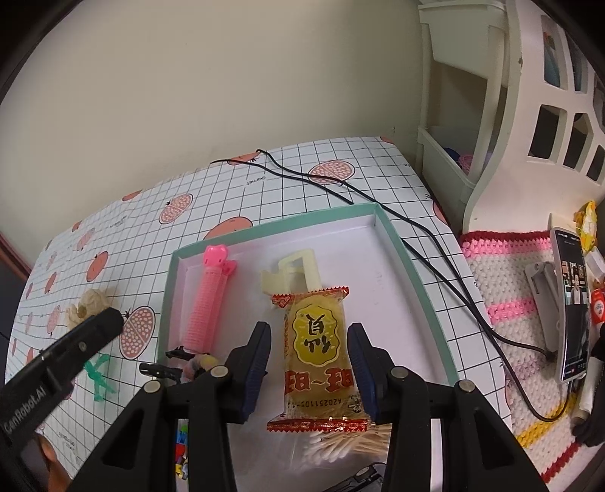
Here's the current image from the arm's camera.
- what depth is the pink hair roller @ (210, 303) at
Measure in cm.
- Roughly 19.6 centimetres from the viewpoint.
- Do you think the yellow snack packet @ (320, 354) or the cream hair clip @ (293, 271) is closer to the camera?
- Looks like the yellow snack packet.
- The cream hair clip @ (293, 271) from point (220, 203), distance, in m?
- My estimate is 0.195 metres.
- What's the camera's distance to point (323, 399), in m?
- Close to 0.110 metres.
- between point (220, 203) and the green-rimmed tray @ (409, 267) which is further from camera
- Point (220, 203) lies farther out.
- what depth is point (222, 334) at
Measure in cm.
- 19.9 centimetres or so.
